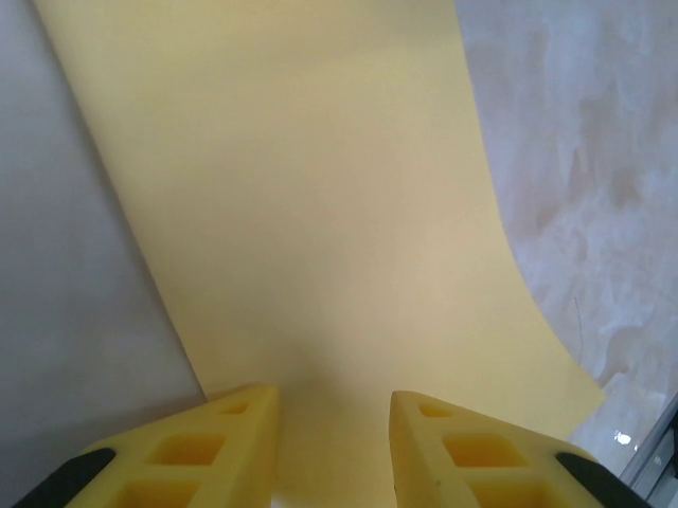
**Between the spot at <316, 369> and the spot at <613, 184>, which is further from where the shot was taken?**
the spot at <613, 184>

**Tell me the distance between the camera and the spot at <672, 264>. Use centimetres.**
22 cm

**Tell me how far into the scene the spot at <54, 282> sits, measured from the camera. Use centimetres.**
7 cm

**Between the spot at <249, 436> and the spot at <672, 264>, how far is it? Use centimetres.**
25 cm

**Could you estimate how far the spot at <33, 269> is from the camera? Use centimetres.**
7 cm

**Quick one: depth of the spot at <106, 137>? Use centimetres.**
7 cm

